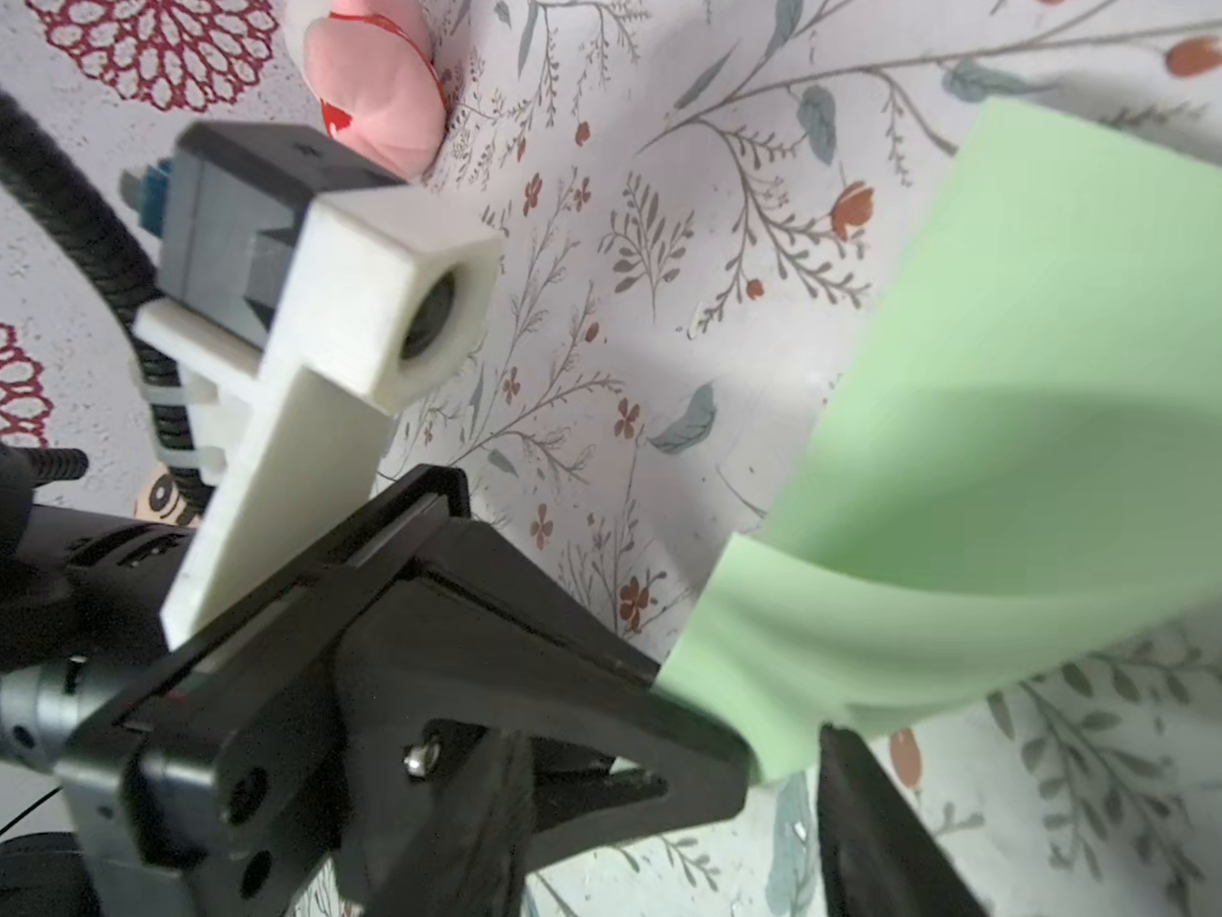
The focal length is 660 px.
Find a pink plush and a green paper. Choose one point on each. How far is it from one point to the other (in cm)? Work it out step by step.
Pink plush: pixel (373, 118), depth: about 36.1 cm
Green paper: pixel (1183, 373), depth: about 9.4 cm
Gap across the image: about 27.2 cm
Depth gap = 36.1 - 9.4 = 26.7 cm
Distance = sqrt(gap across the image^2 + depth gap^2) = sqrt(27.2^2 + 26.7^2) = 38.1 cm
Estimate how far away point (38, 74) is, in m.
0.516
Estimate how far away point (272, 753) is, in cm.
10.9
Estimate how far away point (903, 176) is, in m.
0.139
